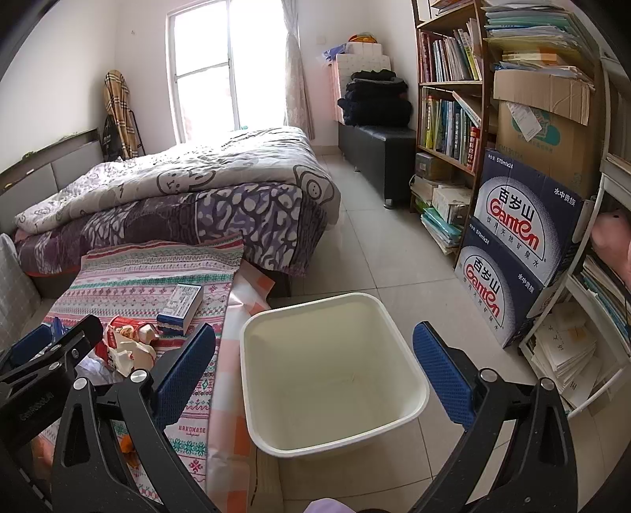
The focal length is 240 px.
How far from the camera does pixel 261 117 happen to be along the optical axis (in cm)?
225.5

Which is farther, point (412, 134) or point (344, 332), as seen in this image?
point (412, 134)

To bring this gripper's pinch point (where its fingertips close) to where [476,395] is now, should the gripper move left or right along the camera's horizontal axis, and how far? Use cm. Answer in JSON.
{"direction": "right", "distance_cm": 5.1}

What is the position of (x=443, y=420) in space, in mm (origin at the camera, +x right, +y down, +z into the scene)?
(292, 371, 408)

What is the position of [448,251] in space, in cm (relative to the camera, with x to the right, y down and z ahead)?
(49.5, -2.4, 81.6)

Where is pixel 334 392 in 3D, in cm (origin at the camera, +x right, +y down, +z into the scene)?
(3.9, 27.5, 44.7)

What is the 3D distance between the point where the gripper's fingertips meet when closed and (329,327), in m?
0.286

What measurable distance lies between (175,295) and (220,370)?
0.567ft

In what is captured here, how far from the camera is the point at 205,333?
0.322 feet

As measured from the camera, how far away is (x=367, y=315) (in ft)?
1.279

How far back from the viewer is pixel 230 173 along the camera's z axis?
60.5cm

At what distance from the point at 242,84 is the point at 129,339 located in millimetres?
2657

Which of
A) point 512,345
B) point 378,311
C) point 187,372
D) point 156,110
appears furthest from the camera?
point 156,110

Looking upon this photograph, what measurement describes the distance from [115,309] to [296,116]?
7.494ft

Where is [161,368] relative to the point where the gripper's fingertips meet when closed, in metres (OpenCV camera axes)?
(-0.056, 0.003, -0.062)

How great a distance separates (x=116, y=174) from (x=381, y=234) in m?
1.884

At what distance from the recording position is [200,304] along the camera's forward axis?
15.36 inches

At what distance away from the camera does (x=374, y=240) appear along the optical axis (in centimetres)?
101.4

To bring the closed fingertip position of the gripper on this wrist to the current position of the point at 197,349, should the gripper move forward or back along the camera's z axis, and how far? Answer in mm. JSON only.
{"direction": "back", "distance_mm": 41}

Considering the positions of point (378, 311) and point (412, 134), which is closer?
point (378, 311)

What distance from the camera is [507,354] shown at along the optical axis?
1.628 feet

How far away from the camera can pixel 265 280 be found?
0.609m

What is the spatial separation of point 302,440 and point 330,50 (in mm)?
2344

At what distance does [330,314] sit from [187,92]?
2862 millimetres

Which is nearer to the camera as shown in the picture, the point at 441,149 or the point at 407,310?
the point at 407,310

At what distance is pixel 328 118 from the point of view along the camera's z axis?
2.206 meters

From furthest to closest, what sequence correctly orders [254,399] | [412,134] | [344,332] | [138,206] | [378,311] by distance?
1. [412,134]
2. [138,206]
3. [344,332]
4. [378,311]
5. [254,399]
